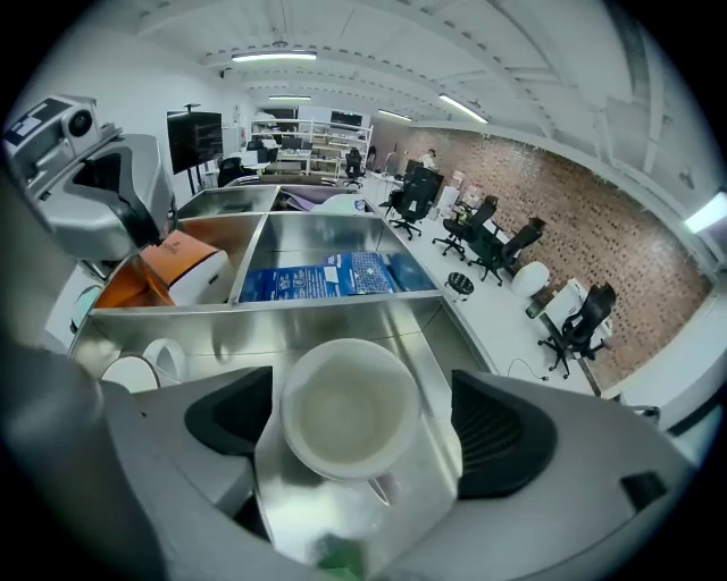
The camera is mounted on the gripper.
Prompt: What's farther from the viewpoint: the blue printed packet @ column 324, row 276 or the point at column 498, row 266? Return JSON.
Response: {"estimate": "point at column 498, row 266"}

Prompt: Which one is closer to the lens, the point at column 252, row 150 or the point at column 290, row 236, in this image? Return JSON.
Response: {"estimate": "point at column 290, row 236"}

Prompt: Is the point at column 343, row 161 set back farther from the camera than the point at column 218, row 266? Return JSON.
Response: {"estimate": true}

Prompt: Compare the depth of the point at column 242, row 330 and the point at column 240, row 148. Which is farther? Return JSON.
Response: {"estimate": "point at column 240, row 148"}

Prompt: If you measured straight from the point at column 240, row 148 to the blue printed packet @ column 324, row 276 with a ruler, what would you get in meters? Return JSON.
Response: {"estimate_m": 3.94}

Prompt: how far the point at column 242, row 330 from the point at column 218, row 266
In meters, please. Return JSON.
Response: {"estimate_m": 0.10}

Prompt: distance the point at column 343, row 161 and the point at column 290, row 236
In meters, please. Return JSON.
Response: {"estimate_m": 5.82}

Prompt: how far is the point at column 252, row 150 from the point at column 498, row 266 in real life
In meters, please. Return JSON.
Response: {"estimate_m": 4.90}

